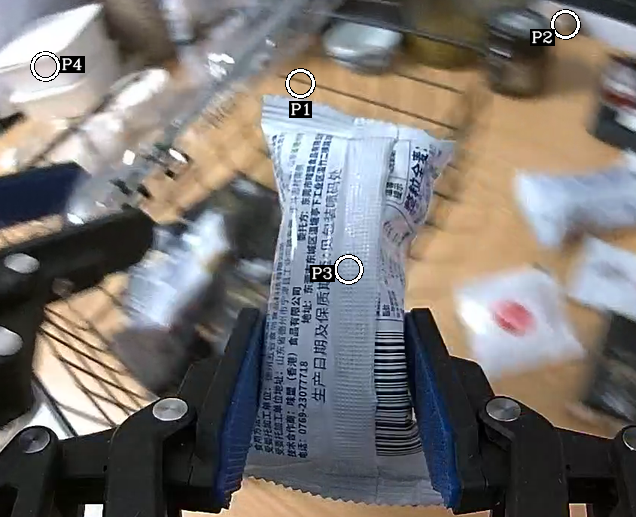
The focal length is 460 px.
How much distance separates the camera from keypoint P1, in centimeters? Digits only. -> 43.9
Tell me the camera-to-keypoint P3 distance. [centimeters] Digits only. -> 10.6
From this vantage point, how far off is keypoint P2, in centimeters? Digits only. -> 41.4
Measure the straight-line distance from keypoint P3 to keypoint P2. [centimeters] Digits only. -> 48.2
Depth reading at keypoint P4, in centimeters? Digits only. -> 42.4
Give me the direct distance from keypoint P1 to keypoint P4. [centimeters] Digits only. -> 29.4
